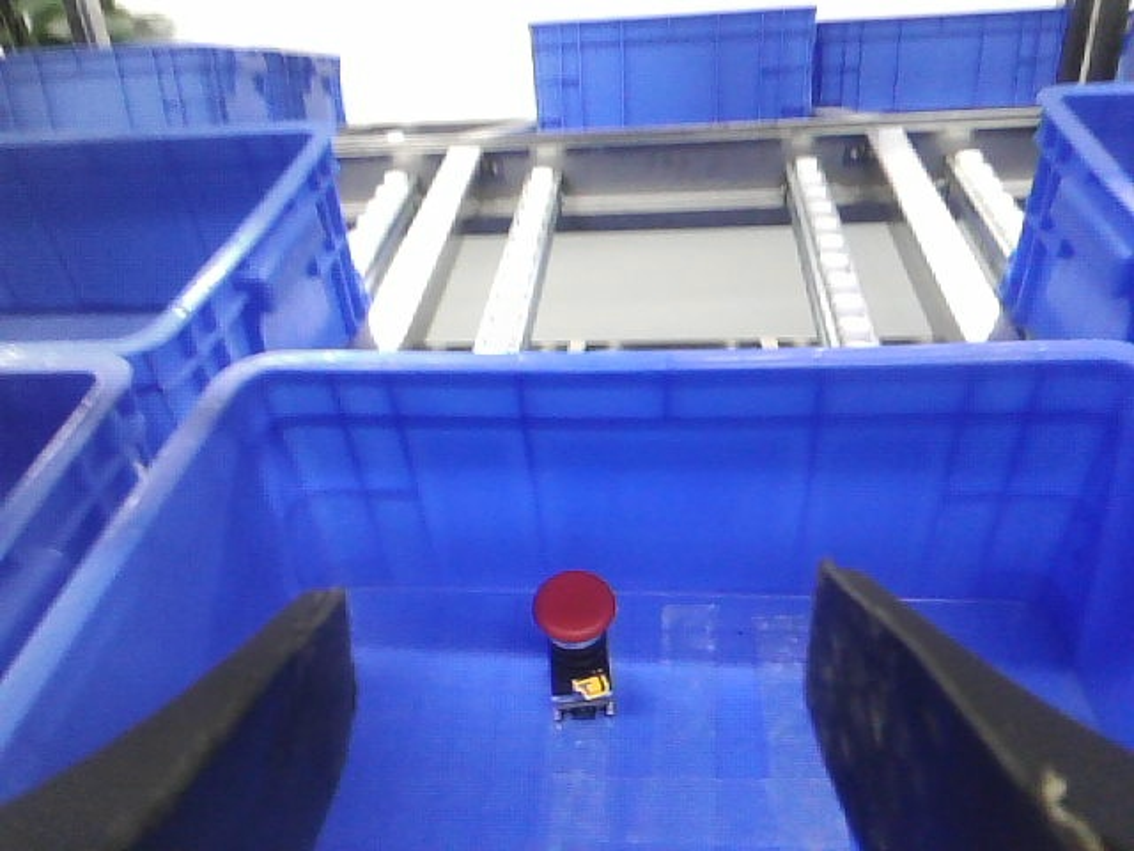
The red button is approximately 3.7 centimetres in width.
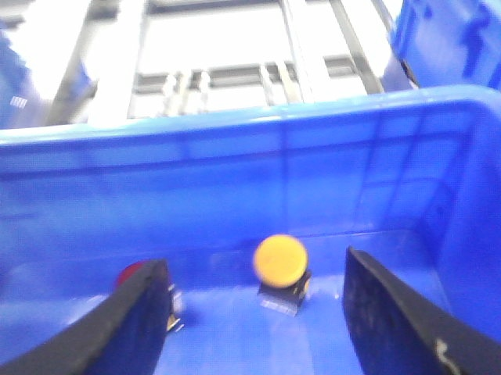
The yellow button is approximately 3.9 centimetres in width.
